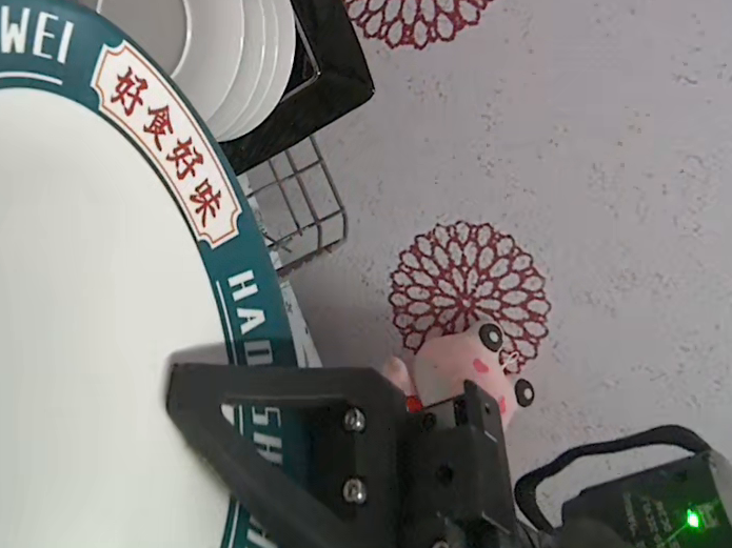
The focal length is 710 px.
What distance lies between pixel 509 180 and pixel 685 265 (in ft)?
0.58

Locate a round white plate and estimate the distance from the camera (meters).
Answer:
(27, 353), 0.155 meters

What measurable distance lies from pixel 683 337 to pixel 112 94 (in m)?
0.69

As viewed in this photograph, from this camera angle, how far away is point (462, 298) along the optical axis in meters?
0.82

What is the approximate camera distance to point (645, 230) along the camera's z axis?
0.76 meters

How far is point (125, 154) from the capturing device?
0.20 metres

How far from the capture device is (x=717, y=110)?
0.72m

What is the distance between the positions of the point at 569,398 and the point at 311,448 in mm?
621

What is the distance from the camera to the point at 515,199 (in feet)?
2.59

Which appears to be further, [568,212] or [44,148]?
[568,212]

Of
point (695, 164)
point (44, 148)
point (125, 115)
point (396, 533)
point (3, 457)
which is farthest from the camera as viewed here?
point (695, 164)

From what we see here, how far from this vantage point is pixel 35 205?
16.3 centimetres

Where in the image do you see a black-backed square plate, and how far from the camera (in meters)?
[302,0], 0.597 meters

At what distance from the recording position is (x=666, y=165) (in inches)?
29.30

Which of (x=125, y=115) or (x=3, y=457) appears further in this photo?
(x=125, y=115)

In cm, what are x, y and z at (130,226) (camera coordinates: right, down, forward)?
(-7.0, -1.3, 19.8)

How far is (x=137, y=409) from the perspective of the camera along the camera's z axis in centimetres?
18.5

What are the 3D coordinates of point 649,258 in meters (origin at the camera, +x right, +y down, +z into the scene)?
(0.268, -0.022, 0.764)

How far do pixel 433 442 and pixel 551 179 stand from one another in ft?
1.90
